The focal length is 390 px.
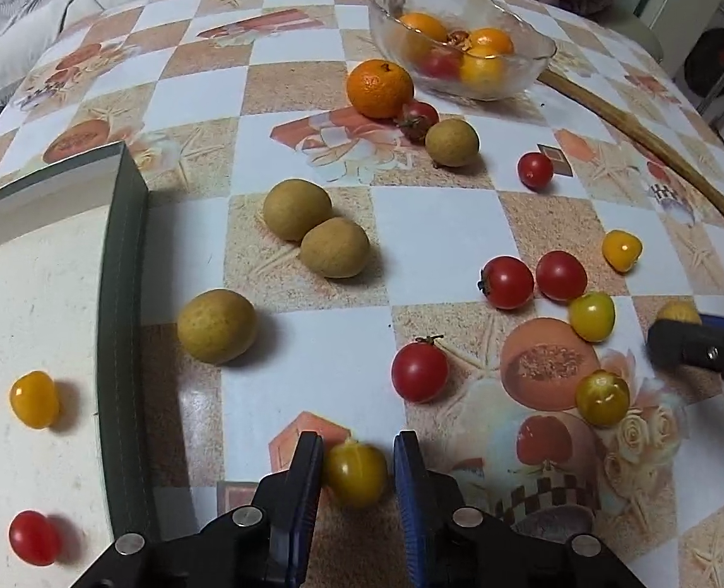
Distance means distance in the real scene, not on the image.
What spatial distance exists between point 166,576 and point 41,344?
0.128 meters

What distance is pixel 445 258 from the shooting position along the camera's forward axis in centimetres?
16.6

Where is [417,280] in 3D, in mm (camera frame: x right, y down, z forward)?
(23, -6, 159)

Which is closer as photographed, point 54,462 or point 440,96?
point 54,462

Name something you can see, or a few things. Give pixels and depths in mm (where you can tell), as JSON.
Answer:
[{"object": "orange", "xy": [378, 86], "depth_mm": 185}, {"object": "yellow cherry tomato", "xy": [355, 472], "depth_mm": 104}, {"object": "glass bowl", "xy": [525, 38]}]

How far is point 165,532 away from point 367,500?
74 mm

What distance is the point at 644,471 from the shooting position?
0.127 m

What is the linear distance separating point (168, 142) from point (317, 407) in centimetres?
16.7

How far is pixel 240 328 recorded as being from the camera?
0.404 feet

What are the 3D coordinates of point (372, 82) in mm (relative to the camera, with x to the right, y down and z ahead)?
(5, -113, 185)

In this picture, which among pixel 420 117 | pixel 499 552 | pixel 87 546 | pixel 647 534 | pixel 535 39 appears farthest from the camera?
pixel 535 39

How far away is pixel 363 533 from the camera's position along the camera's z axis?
11.3 cm

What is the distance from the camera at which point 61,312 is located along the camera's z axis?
0.134 meters

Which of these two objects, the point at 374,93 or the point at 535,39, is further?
the point at 535,39

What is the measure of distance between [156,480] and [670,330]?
21.6 cm

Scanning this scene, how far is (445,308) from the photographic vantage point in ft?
0.507

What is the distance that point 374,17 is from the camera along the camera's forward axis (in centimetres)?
19.5

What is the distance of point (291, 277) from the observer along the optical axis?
15.5 cm
